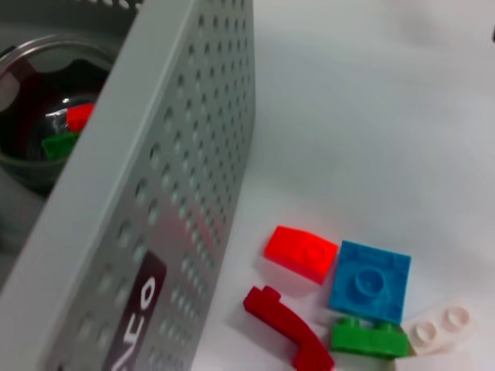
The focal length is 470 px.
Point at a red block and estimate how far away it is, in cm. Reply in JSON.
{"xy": [306, 254], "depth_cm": 21.6}
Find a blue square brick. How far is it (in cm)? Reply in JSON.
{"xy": [370, 284], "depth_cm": 21.5}
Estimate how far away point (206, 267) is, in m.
0.189
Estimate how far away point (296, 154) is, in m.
0.257
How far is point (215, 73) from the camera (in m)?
0.150
